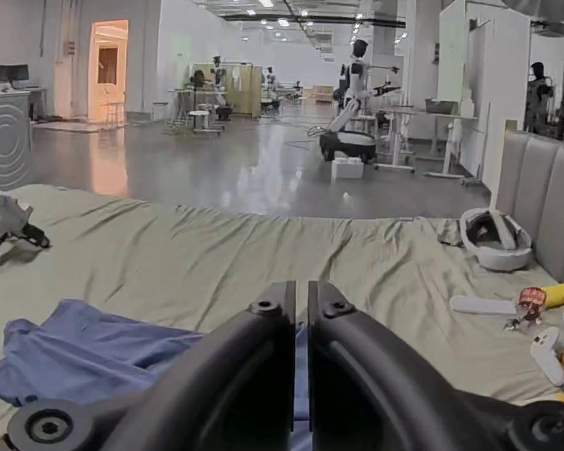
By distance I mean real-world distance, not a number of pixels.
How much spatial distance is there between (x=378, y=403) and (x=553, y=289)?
875 mm

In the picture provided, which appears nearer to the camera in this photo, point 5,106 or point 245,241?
point 245,241

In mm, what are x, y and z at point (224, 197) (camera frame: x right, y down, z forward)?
(-498, -231, 3048)

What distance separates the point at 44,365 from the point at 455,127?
470.7cm

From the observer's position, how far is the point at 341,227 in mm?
1154

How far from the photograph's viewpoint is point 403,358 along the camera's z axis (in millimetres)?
73

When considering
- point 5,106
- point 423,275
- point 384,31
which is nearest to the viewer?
point 423,275

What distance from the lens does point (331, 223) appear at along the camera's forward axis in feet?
3.911

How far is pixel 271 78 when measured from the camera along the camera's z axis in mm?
6929

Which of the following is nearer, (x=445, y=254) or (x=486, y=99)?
(x=445, y=254)

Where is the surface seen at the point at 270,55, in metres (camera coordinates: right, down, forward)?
(-0.279, -3.661, 7.023)

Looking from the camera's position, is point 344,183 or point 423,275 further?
point 344,183

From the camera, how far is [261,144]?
5365 millimetres

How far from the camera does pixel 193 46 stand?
7.237 meters

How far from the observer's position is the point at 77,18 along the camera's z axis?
6.285 m

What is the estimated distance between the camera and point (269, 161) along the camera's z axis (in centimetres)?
436.0

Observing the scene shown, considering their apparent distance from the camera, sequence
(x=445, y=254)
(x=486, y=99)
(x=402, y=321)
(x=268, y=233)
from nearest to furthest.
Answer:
(x=402, y=321) < (x=445, y=254) < (x=268, y=233) < (x=486, y=99)

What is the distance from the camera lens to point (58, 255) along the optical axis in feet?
2.769

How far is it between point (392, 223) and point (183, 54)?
24.856 ft

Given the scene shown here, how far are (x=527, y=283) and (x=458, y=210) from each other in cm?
220.5

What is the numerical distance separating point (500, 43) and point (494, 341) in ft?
10.459

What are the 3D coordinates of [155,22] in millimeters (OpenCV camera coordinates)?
(-2775, -4150, 6305)

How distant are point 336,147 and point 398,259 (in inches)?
134.79
